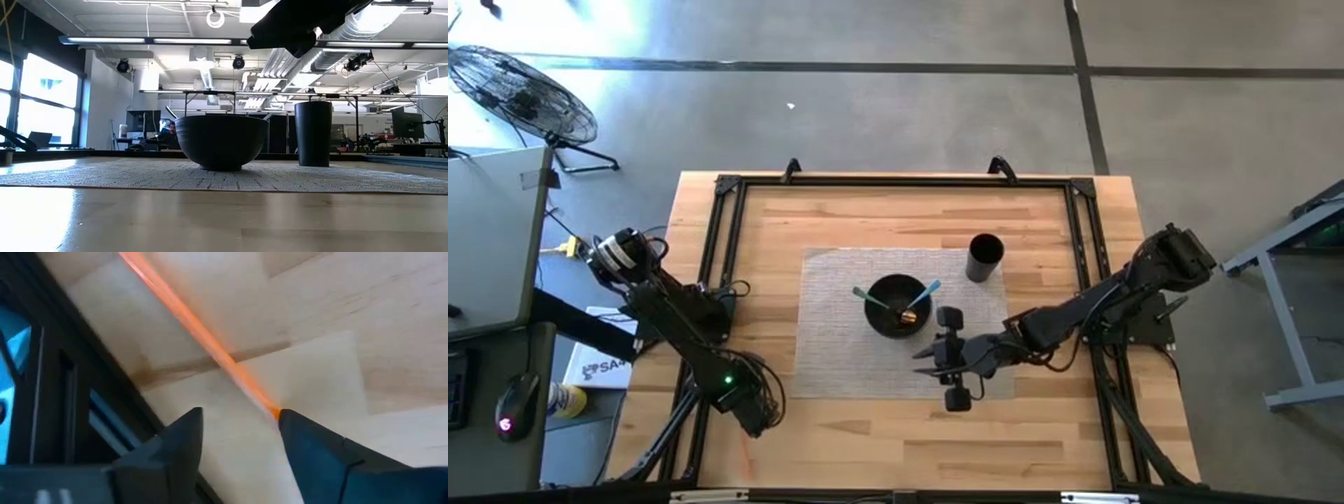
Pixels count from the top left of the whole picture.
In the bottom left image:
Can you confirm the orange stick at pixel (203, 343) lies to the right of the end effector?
No.

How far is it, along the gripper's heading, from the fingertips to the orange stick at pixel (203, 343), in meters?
0.009 m.

